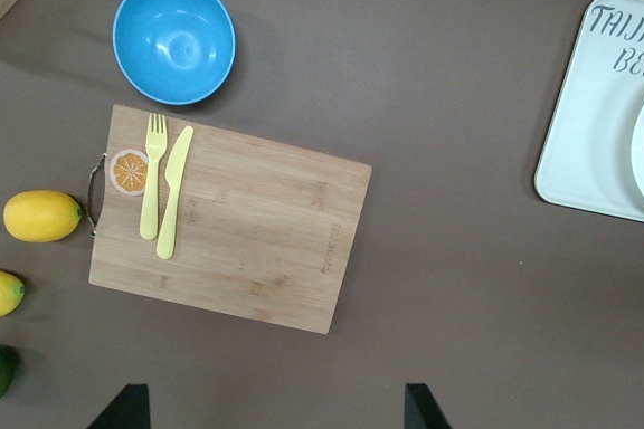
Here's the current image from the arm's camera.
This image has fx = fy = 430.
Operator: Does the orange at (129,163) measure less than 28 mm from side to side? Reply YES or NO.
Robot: NO
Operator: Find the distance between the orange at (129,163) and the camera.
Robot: 539 mm
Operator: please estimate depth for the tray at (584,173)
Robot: 573 mm
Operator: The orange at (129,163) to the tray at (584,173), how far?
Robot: 593 mm
